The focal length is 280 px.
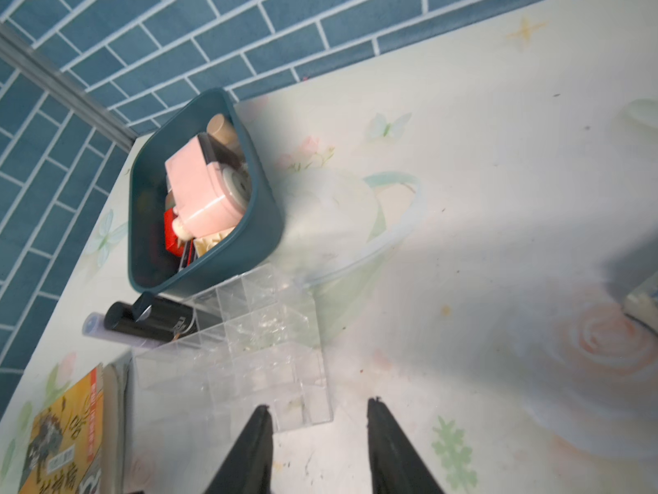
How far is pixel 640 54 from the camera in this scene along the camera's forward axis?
23.9 centimetres

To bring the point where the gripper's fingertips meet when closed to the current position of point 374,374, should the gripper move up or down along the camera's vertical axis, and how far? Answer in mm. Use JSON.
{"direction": "down", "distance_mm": 36}

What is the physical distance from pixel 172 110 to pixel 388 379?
576mm

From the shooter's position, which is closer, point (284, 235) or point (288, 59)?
point (284, 235)

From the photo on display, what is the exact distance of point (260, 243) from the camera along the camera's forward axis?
265 mm

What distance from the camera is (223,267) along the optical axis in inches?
10.18

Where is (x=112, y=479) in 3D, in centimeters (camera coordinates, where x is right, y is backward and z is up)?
(-20.4, -24.2, -20.4)

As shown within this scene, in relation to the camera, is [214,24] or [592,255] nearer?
[592,255]

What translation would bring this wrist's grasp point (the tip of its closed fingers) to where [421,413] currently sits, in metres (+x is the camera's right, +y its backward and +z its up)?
(0.067, -0.094, -0.051)

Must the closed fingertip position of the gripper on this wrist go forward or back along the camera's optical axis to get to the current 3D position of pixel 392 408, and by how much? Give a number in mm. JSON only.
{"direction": "forward", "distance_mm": 101}

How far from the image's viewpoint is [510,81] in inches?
10.79

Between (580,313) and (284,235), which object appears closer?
(580,313)

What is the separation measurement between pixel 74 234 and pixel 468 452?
27.25 inches

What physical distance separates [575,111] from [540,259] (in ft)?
0.414

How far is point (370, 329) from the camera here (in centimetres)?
22.3

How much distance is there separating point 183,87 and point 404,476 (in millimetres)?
577

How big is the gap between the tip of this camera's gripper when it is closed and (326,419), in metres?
0.132

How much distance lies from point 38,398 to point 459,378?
52.2 cm

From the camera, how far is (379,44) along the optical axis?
369 mm

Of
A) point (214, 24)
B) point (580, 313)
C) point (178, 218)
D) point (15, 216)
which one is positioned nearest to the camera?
point (580, 313)

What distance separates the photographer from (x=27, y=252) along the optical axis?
452 mm

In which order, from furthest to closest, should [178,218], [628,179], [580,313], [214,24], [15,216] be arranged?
[15,216] → [214,24] → [178,218] → [628,179] → [580,313]

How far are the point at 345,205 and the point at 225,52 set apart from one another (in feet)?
1.026

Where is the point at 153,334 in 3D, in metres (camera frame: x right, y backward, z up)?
(-0.135, -0.203, -0.063)

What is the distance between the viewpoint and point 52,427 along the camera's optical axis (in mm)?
301

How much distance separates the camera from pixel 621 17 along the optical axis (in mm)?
259

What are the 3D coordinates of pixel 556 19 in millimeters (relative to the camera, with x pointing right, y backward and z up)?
(216, -285, 203)
